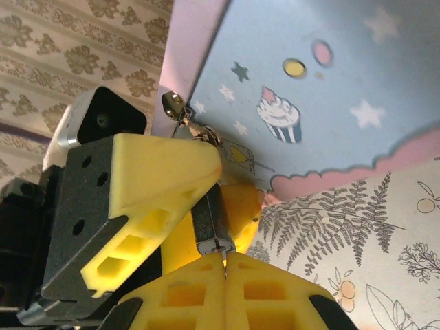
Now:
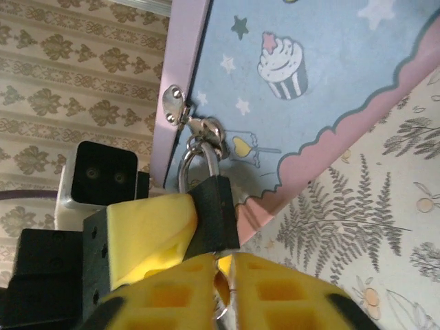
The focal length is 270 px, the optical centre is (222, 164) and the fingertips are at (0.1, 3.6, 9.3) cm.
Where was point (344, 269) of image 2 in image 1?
[322, 259]
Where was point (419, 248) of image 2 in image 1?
[411, 248]
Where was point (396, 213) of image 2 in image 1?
[391, 210]
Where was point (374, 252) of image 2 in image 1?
[359, 246]
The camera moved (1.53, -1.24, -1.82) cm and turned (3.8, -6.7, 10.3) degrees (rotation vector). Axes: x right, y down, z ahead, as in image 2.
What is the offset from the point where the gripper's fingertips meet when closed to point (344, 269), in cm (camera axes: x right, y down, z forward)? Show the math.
In image 1: (322, 259)
Lens distortion: small
With the camera's turn undone = (322, 259) rotated by (-3.8, 6.7, -10.3) degrees = (381, 261)
Parallax in x = 381 - 344 = 37 px
Pixels from centre = 381 - 222 = 159 px
Depth = (focal length * move right - pixels from centre * move ahead) / parallax = (270 * 1.53 - 159 * (-1.82)) / 37 = (413.1 - (-289.38)) / 37 = 702.48 / 37 = 19.0 cm
Right of the camera ≈ 8.7 cm
Down from the camera ≈ 7.5 cm
Offset = (right, down, depth) - fingertips = (8.7, 7.5, 19.0) - (0.1, 3.6, 9.3) = (8.6, 3.9, 9.7) cm
Between the fingers? no
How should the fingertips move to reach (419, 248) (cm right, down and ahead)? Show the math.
In image 1: (411, 248)
Lens distortion: small
With the camera's turn undone = (411, 248) rotated by (-3.8, 6.7, -10.3) degrees = (483, 235)
Parallax in x = 483 - 419 = 64 px
Pixels from centre = 483 - 222 = 261 px
Depth = (focal length * move right - pixels from centre * move ahead) / parallax = (270 * 1.53 - 261 * (-1.82)) / 64 = (413.1 - (-475.02)) / 64 = 888.12 / 64 = 13.9 cm
Right of the camera ≈ 10.4 cm
Down from the camera ≈ 4.4 cm
Offset = (right, down, depth) - fingertips = (10.4, 4.4, 13.9) - (0.1, 3.6, 9.3) = (10.3, 0.8, 4.6) cm
Between the fingers? no
